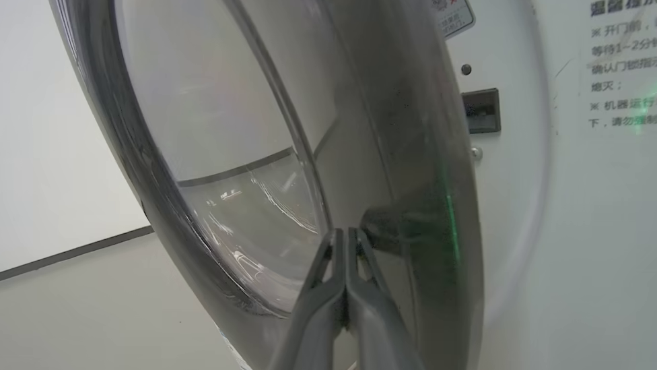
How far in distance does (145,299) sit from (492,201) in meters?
1.20

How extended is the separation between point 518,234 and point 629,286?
6.0 centimetres

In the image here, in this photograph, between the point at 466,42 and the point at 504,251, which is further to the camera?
the point at 504,251

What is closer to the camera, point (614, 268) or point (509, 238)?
point (614, 268)

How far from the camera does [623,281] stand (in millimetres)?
157

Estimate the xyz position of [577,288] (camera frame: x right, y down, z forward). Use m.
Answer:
(0.140, 0.058, 0.175)

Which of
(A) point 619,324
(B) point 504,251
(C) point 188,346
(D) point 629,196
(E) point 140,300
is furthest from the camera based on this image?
(E) point 140,300

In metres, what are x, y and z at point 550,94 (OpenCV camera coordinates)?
(0.109, -0.044, 0.162)

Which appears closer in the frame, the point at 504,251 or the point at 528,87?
the point at 528,87

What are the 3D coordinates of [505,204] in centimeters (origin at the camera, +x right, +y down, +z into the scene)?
(10.9, 1.2, 20.1)

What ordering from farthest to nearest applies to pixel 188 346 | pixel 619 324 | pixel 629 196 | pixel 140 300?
pixel 140 300 > pixel 188 346 > pixel 619 324 > pixel 629 196

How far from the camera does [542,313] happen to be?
196mm

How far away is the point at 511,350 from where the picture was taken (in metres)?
0.22

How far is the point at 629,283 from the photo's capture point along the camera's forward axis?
0.512 feet

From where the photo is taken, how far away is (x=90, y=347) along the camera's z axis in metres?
0.93

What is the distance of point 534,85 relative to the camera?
0.17 metres

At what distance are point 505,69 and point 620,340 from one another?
16.2 centimetres

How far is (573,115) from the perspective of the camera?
157 millimetres

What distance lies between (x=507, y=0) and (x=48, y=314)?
1.59 meters

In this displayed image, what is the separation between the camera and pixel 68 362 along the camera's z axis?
2.919 ft

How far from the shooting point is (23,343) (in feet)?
3.35

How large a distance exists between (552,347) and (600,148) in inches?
5.19

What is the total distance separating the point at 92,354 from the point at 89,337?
0.11 metres
